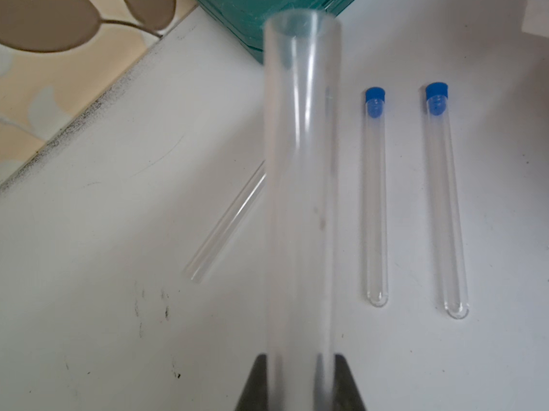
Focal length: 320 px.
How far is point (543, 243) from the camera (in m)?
0.201
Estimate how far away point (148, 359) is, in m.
0.247
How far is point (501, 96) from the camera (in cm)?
24.5
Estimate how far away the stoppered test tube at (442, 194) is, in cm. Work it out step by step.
Actual size ≈ 16.2 cm
Edge pixels: (432, 83), (454, 318)
Size in pixels = sqrt((454 - 432)^2 + (318 - 83)^2) = 236 px
Distance from the camera = focal length * actual size / size in pixels = 320 * 16.2 / 236 = 22.0 cm
